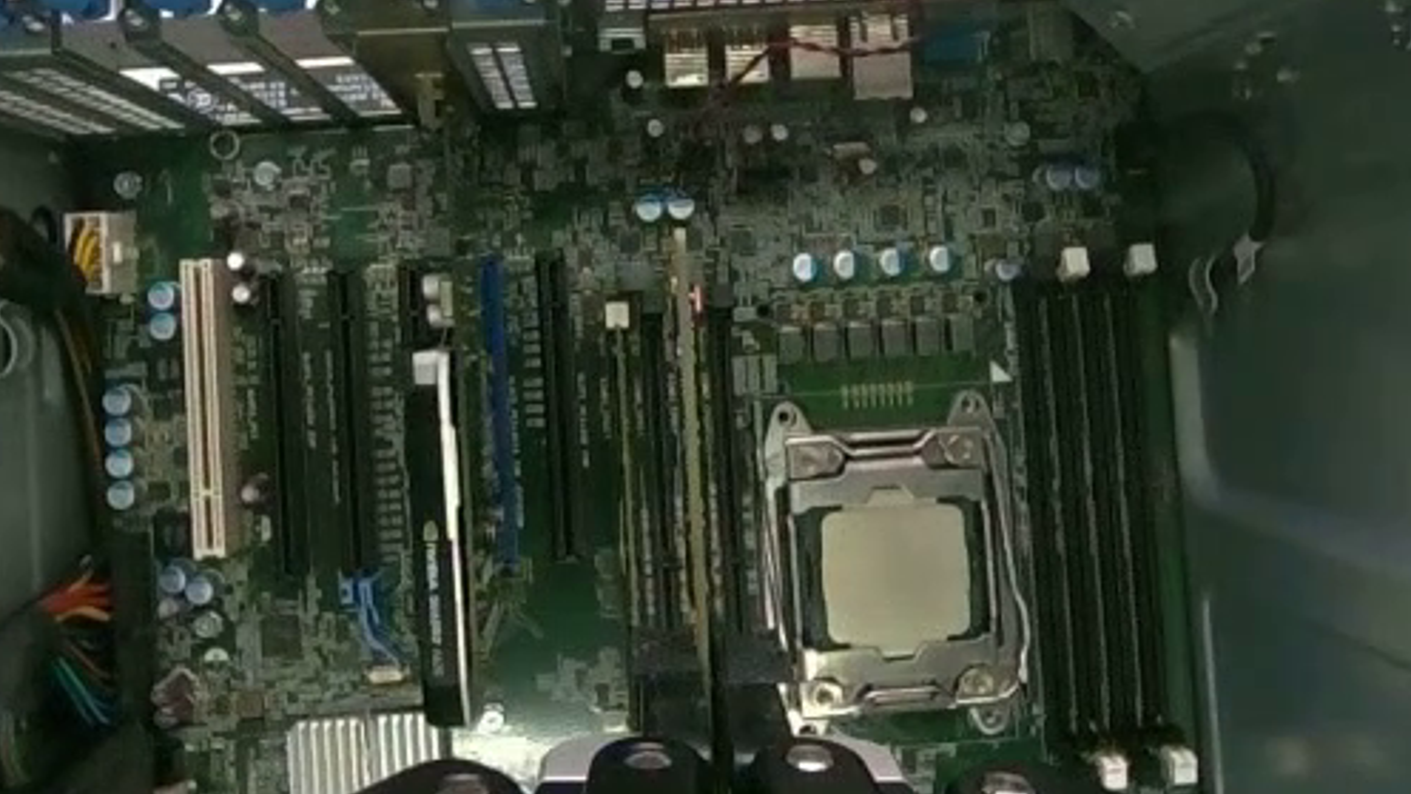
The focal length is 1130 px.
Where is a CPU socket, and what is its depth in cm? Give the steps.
Position in the image: (897, 576)
Opposite edges: (882, 431), (906, 706)
Span in the image = √((906 - 882)² + (706 - 431)²) = 276 px
Actual span ≈ 8.1 cm
Depth = focal length × actual span / span in the image = 1130 × 8.1 / 276 = 33.2 cm
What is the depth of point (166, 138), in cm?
33.8
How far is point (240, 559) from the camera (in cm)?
33.2
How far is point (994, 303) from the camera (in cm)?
34.4
